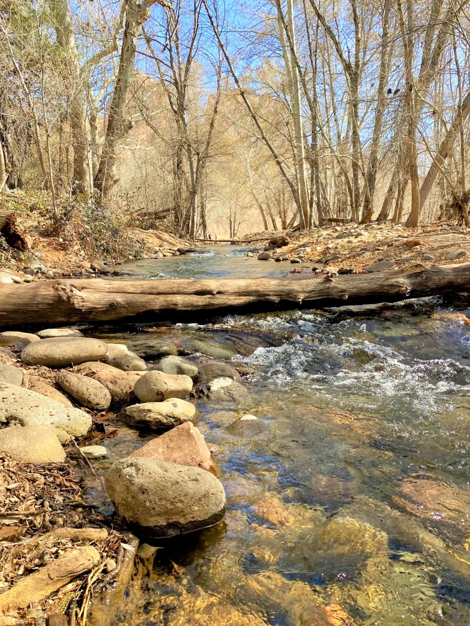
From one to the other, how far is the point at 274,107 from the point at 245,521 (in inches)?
888

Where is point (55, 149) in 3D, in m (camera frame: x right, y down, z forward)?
(-5.08, -4.64, 12.41)

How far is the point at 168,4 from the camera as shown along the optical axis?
15.7 meters

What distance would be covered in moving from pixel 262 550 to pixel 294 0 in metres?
17.2

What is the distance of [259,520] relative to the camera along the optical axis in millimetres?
2259

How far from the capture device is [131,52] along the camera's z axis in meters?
13.2

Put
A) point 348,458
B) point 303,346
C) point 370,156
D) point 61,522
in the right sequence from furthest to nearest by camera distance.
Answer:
1. point 370,156
2. point 303,346
3. point 348,458
4. point 61,522

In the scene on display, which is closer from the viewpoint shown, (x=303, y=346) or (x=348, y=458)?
(x=348, y=458)

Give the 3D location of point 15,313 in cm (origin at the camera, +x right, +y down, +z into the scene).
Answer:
(-247, 1, 493)

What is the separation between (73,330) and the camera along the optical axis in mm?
5095

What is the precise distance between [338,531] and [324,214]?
69.4ft

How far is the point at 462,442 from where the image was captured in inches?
117

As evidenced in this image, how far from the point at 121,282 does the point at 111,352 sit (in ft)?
4.97

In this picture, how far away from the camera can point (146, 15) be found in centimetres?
1392

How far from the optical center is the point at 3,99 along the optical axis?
31.2 feet

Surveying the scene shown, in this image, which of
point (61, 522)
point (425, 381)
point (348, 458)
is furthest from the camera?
point (425, 381)

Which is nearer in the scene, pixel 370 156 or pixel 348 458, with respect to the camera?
pixel 348 458

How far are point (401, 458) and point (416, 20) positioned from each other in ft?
29.0

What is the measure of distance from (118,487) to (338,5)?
2181 cm

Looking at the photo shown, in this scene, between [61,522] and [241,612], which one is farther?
[61,522]

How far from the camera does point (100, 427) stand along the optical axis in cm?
322

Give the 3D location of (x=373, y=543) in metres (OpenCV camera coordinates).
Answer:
(0.66, 1.10, 2.08)

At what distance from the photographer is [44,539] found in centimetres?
189
